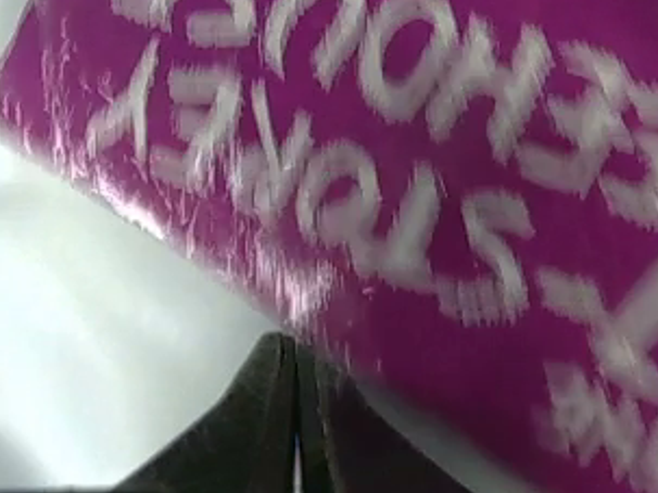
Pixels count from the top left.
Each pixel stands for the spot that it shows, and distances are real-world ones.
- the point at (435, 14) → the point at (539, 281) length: 35 millimeters
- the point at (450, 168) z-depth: 107 millimeters
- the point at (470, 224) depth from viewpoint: 106 millimeters
